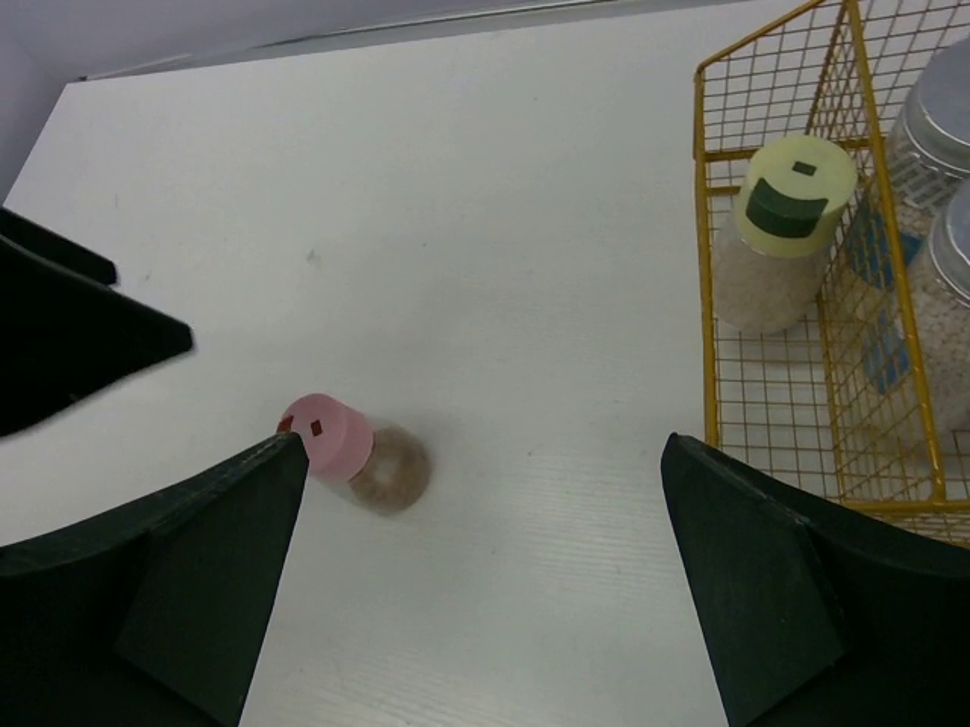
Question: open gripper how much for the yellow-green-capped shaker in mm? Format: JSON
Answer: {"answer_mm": 48}

